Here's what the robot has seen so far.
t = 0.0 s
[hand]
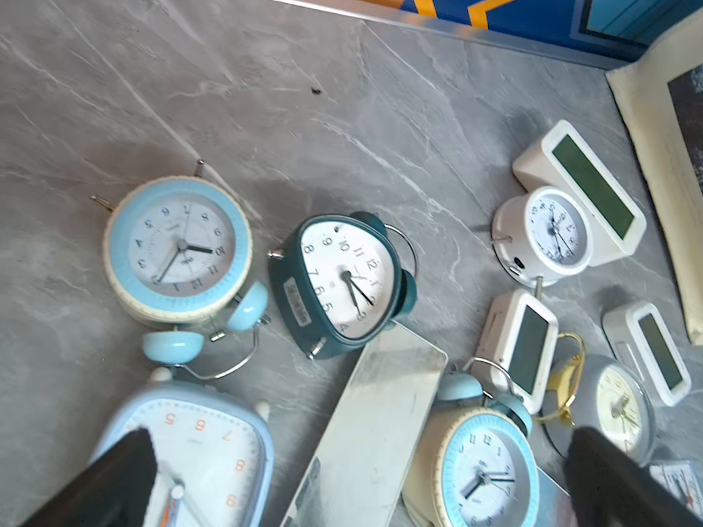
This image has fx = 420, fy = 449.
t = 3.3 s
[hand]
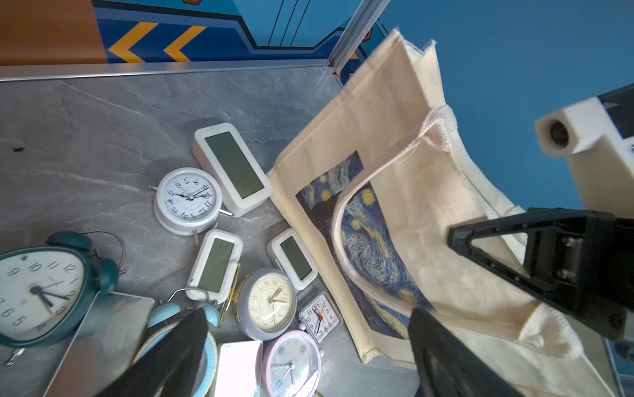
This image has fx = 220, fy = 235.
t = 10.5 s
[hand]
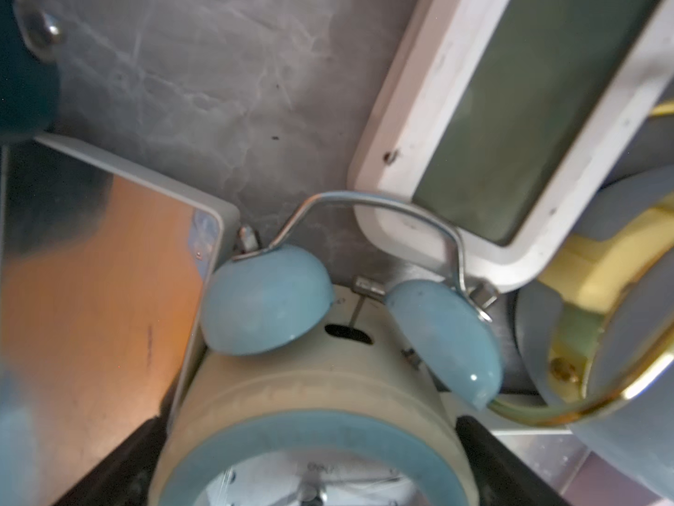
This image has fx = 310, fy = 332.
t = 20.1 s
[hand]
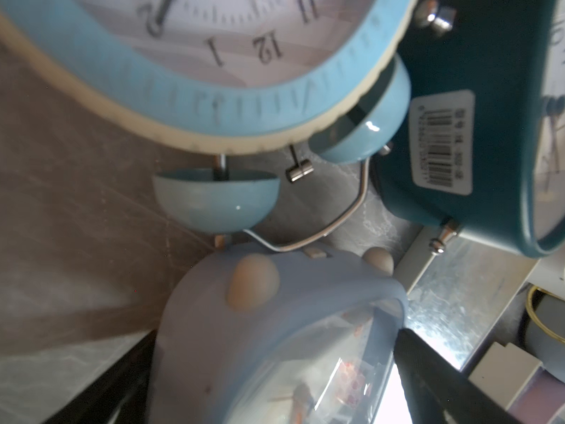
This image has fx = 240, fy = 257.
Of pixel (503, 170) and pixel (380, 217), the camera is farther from pixel (380, 217).
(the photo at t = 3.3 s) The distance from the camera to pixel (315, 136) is 29 cm.
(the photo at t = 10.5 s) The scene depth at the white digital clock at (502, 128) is 7 cm.
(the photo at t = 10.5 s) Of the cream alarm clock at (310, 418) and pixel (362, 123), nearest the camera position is the cream alarm clock at (310, 418).
